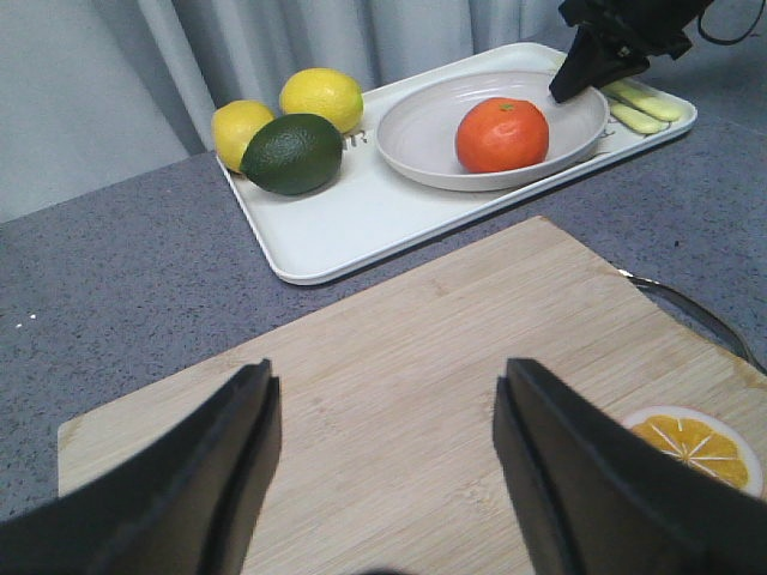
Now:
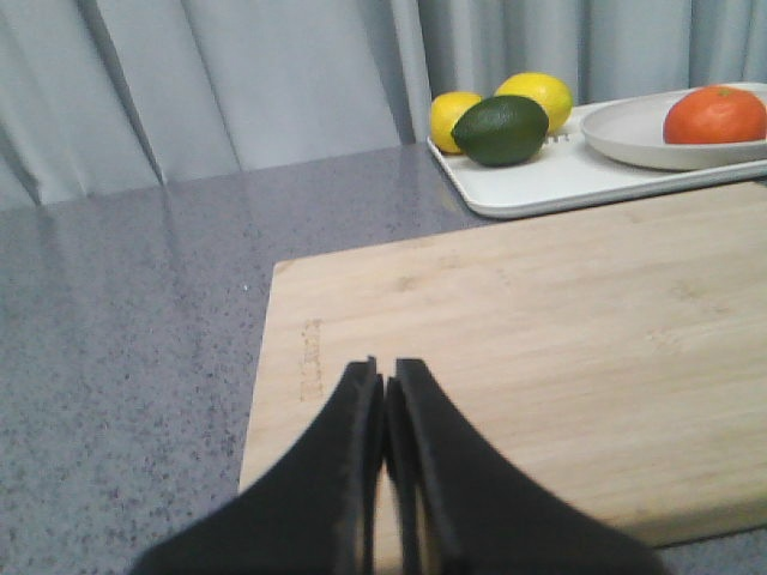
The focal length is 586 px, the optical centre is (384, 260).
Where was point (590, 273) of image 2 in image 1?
[406, 391]
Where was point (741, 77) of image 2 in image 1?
[519, 30]
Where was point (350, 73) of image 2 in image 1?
[104, 90]
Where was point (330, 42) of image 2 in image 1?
[67, 59]
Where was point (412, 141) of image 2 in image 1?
[201, 150]
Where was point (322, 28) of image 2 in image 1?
[53, 43]
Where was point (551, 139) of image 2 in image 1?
[349, 141]
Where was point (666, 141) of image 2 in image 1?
[461, 164]
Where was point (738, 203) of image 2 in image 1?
[531, 252]
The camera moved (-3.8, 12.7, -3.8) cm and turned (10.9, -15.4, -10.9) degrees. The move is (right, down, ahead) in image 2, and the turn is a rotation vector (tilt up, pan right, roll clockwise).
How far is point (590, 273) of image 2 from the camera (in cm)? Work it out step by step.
In image 1: (406, 391)
Lens distortion: small
Without the rotation = (406, 391) rotated by (-10.9, 15.4, 10.9) degrees = (536, 542)
Shift in y = 542 − 273 = 269 px
Pixels from centre = 542 − 260 = 282 px
Depth = (focal length × move down − pixels from centre × move ahead) ÷ shift = (586 × 12.7 − 282 × (-3.8)) ÷ 269 = (7442.2 − (-1071.6)) ÷ 269 = 8513.8 ÷ 269 = 31.6 cm
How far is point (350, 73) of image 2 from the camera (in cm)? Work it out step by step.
In image 1: (104, 90)
Lens distortion: small
Without the rotation = (104, 90) rotated by (-10.9, 15.4, 10.9) degrees = (308, 184)
Shift in y = 184 − 73 = 111 px
Pixels from centre = 184 − 260 = -76 px
Depth = (focal length × move down − pixels from centre × move ahead) ÷ shift = (586 × 12.7 − (-76) × (-3.8)) ÷ 111 = (7442.2 − 288.8) ÷ 111 = 7153.4 ÷ 111 = 64.4 cm
